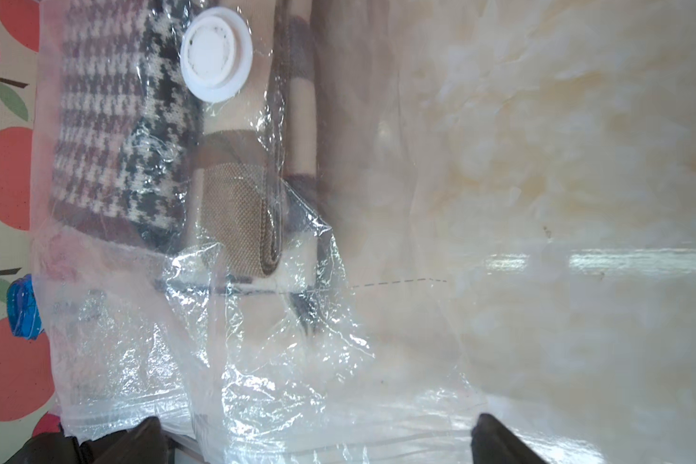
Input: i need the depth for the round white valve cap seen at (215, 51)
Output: 19.8 centimetres
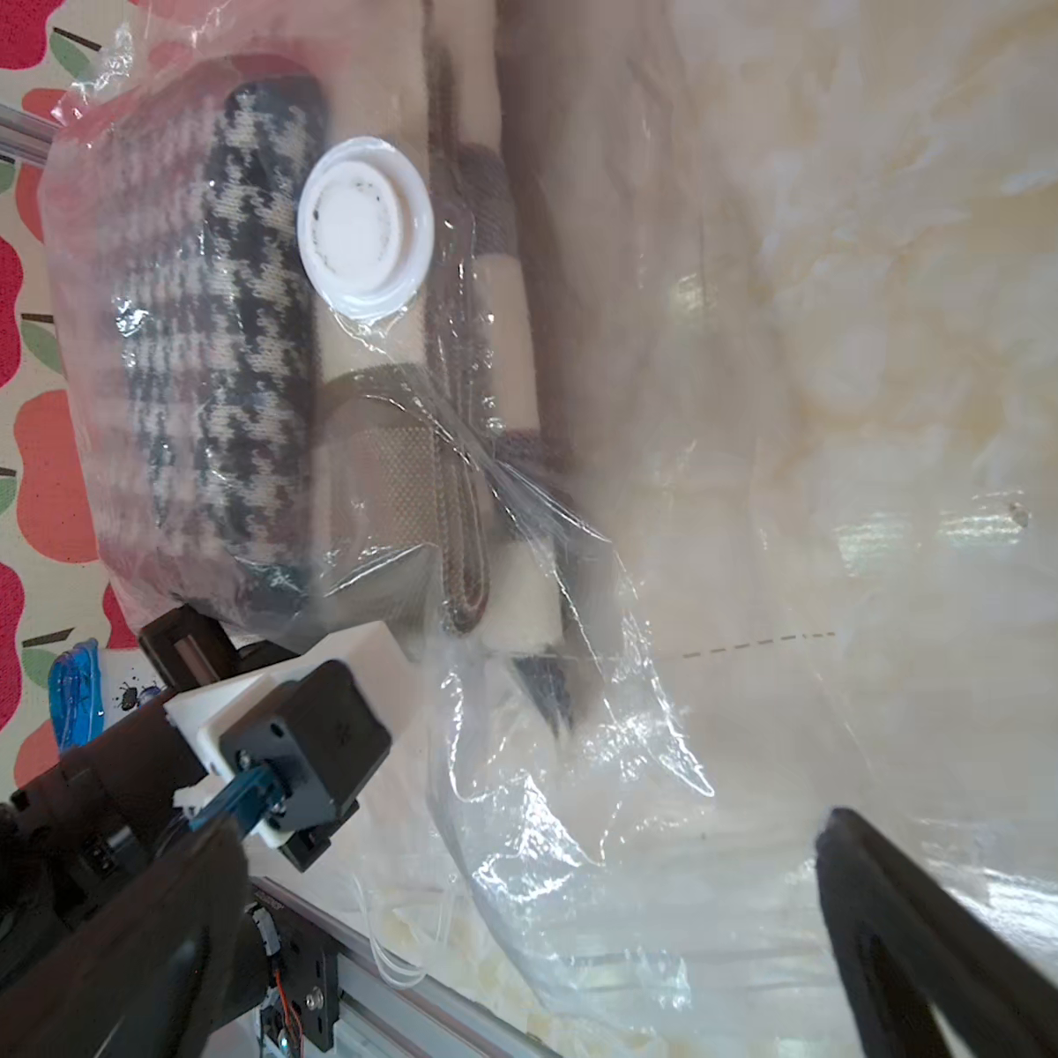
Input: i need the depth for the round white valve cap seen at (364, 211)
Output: 19.1 centimetres
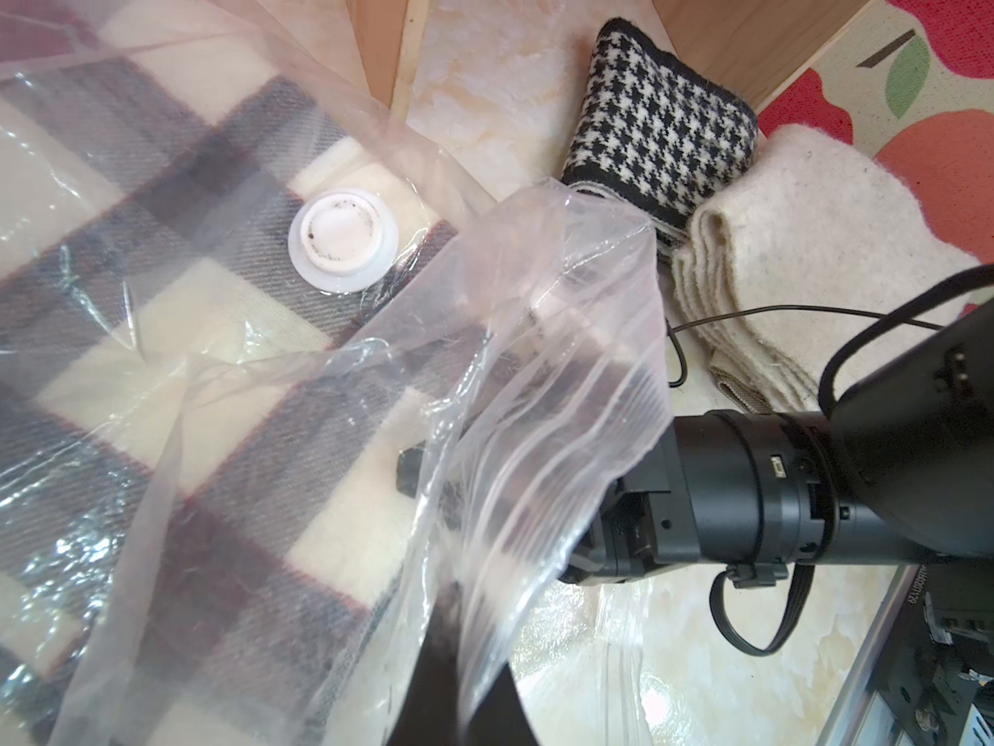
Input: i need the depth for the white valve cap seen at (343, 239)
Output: 20.3 centimetres
